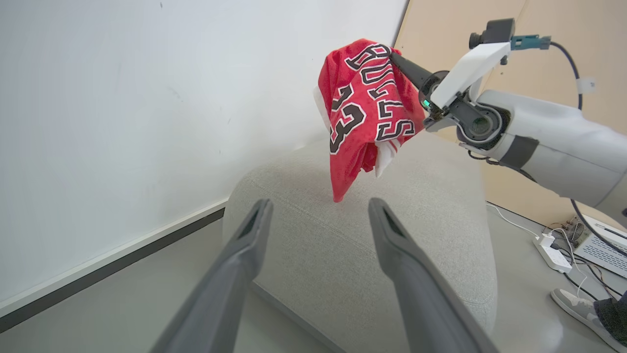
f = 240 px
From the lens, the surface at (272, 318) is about 0.593 m away.
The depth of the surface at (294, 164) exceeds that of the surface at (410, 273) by 0.486 m.
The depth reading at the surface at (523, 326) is 0.774 m.
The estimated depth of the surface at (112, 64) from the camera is 0.413 m.
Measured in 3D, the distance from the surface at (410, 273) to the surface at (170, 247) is 0.787 m.
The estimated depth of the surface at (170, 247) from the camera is 0.695 m.
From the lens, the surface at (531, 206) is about 1.503 m away.
